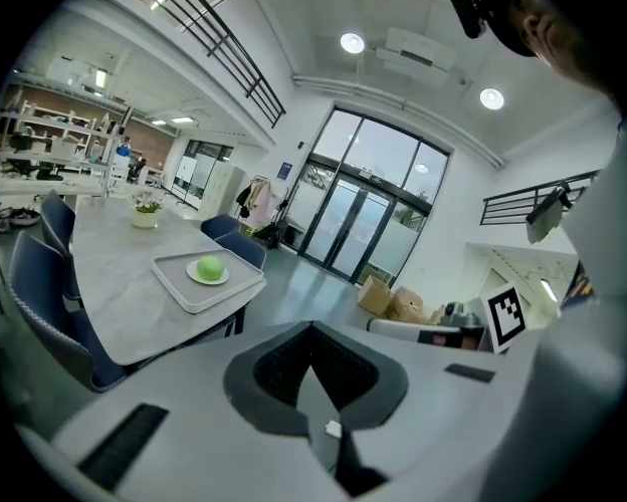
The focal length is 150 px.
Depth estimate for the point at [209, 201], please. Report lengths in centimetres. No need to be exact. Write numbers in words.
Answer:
Three hundred seventy-nine centimetres.
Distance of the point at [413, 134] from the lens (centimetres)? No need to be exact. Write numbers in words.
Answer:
Three hundred fifteen centimetres.
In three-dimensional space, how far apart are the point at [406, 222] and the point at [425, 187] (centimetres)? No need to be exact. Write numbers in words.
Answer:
One hundred eleven centimetres.
